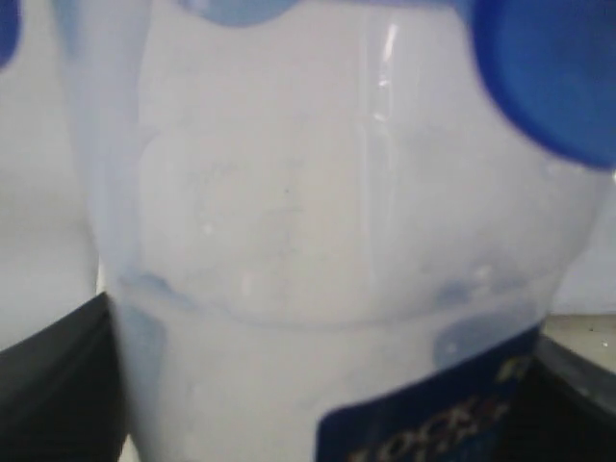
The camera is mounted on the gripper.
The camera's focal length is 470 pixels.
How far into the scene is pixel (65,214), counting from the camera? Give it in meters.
0.462 meters
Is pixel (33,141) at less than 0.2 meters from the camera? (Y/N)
N
